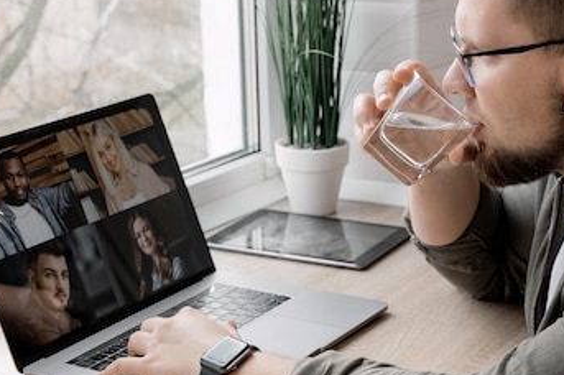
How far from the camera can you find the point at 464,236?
172cm

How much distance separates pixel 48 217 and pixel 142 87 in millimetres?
565

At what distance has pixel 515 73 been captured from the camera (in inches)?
53.0

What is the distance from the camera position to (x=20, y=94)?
1902 mm

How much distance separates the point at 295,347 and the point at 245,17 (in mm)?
872

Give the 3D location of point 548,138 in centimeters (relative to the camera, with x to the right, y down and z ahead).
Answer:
(28, -5, 137)

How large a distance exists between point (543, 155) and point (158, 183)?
1.95 ft

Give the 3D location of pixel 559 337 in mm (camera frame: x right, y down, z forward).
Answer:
(256, 139, 1204)

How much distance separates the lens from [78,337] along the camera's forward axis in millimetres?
1590

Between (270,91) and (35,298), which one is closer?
(35,298)

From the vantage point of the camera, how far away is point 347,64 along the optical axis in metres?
2.23

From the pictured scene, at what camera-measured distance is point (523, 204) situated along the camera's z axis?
1769 mm

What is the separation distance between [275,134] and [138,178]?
63cm

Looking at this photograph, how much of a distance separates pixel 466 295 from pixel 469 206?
0.44 feet

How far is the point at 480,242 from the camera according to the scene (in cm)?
172

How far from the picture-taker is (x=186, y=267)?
70.5 inches

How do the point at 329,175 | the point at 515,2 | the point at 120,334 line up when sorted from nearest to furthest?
the point at 515,2 < the point at 120,334 < the point at 329,175

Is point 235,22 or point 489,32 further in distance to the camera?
point 235,22

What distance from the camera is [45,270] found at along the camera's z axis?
5.16 feet

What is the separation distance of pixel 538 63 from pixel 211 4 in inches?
39.7

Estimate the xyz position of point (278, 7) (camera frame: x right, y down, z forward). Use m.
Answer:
(-0.01, -0.30, 2.17)

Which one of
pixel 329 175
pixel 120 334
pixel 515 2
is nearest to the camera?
pixel 515 2
